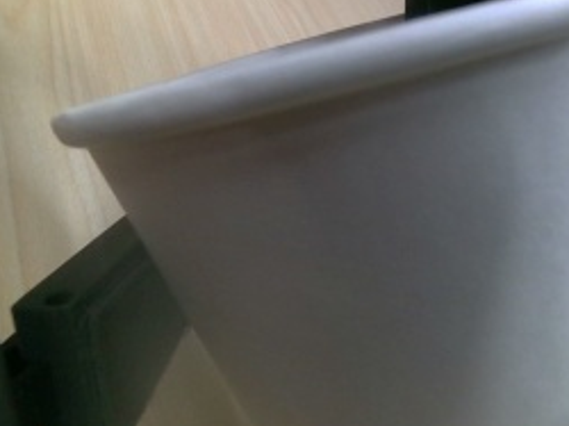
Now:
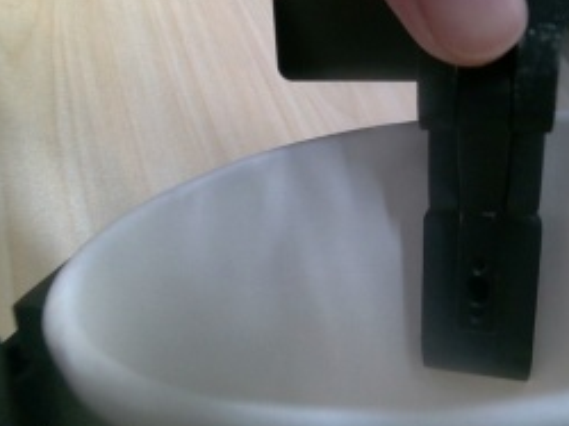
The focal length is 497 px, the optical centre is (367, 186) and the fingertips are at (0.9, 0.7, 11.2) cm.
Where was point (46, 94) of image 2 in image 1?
[45, 57]
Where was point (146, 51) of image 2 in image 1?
[141, 18]
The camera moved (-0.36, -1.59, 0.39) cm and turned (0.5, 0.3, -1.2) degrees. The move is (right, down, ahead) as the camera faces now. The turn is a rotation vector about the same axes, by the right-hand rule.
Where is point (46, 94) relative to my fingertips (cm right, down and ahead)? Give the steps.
In image 1: (45, 57)
Lens distortion: small
Without the rotation = (45, 57) rotated by (-0.5, -0.3, 1.2) degrees = (45, 54)
Disparity in y = 54 - 94 = -40 px
Pixels from centre = 54 - 186 = -132 px
Depth = (focal length × move down - pixels from centre × move ahead) / disparity = (497 × (-1.59) - (-132) × 0.39) / (-40) = (-790.23 - (-51.48)) / (-40) = -738.75 / (-40) = 18.5 cm
Right of the camera = (x - centre x) × depth / focal length = (46 - 367) × 18.5 / 497 = -11.9 cm
Down from the camera = (y - centre y) × depth / focal length = (94 - 186) × 18.5 / 497 = -3.4 cm
Offset = (right, down, depth) - fingertips = (-11.9, -3.4, 18.5) - (0.9, 0.7, 11.2) = (-12.8, -4.1, 7.3) cm
Between the fingers? no
